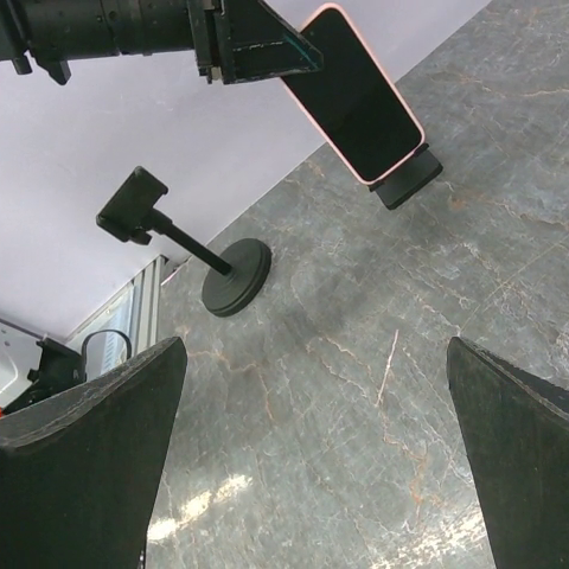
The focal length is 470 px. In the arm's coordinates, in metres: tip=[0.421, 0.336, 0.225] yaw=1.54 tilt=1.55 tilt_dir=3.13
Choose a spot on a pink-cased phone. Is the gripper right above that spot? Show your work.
Pink-cased phone: pixel (314, 121)
Where the gripper would land: (513, 495)
Gap right in the image ≈ -0.066 m
Gap up in the image ≈ 0.313 m
Image right, in the arm's axes = (cos(yaw), sin(yaw)) = (cos(1.54), sin(1.54)) = (0.031, 1.000)
Image up, in the arm's axes = (-sin(yaw), cos(yaw)) = (-1.000, 0.031)
Move = gap right * image right + gap up * image up = -0.066 * (0.031, 1.000) + 0.313 * (-1.000, 0.031) = (-0.315, -0.056) m
Goal = tip + move = (0.421, 0.336) + (-0.315, -0.056) = (0.106, 0.280) m
Length of the move = sqrt((-0.315)^2 + (-0.056)^2) = 0.320 m
Lined up (within 0.02 m)? 0.320 >= 0.02, so no
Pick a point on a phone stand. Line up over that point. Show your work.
Phone stand: pixel (422, 166)
Where the gripper would land: (513, 495)
Gap right in the image ≈ -0.007 m
Gap up in the image ≈ 0.320 m
Image right, in the arm's axes = (cos(yaw), sin(yaw)) = (cos(1.54), sin(1.54)) = (0.031, 1.000)
Image up, in the arm's axes = (-sin(yaw), cos(yaw)) = (-1.000, 0.031)
Move = gap right * image right + gap up * image up = -0.007 * (0.031, 1.000) + 0.320 * (-1.000, 0.031) = (-0.320, 0.003) m
Goal = tip + move = (0.421, 0.336) + (-0.320, 0.003) = (0.101, 0.339) m
Length of the move = sqrt((-0.320)^2 + 0.003^2) = 0.320 m
Lined up before moving (within 0.02 m)? 0.320 >= 0.02, so no
